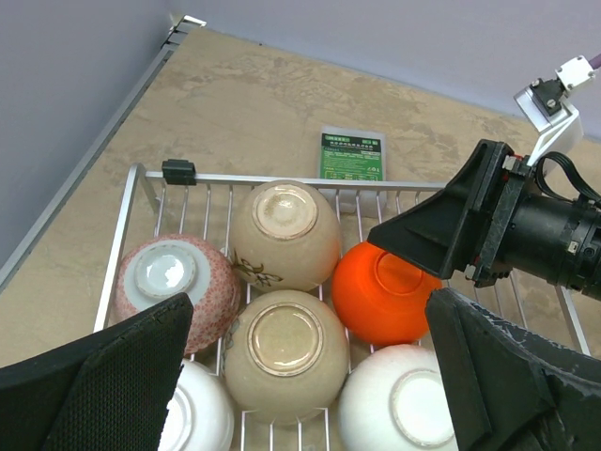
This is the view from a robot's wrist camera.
At what distance from the camera does the surface at <5, 182> appear?

45.9 centimetres

What distance separates the surface at <597, 130> from the camera?

60.2 centimetres

Which is closer: the surface at <438, 54>, the green-labelled packet near <351, 155>?

The green-labelled packet near <351, 155>

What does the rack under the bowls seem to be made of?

It seems to be made of metal wire with a white or silvery finish.

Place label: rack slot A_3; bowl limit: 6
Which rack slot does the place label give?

The label gives rack slot A_3.

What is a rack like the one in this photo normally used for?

Holding and drying dishes

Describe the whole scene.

Several bowls sit upside down on a wire rack, which rests on a beige, stone-look surface next to plain grey walls. A flat item with a green label lies behind the rack. Black gripper parts reach in from the right and the bottom corners of the view.

If I'm looking through this camera, how far away is the surface at <442, 193>?

28.1 centimetres

